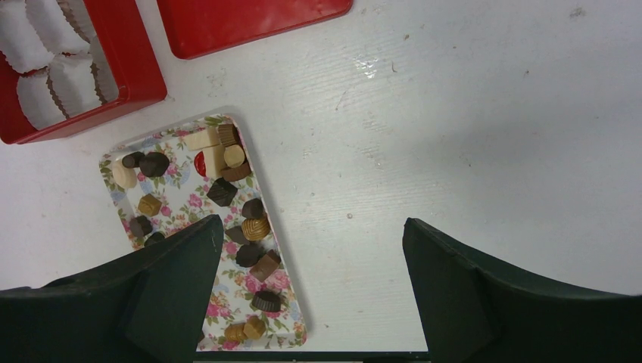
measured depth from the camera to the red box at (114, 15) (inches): 12.8
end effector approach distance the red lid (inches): 10.2
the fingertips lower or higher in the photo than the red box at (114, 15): lower
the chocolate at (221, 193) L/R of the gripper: left
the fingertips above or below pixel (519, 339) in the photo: above
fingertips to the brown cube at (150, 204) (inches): 13.1
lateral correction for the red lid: left
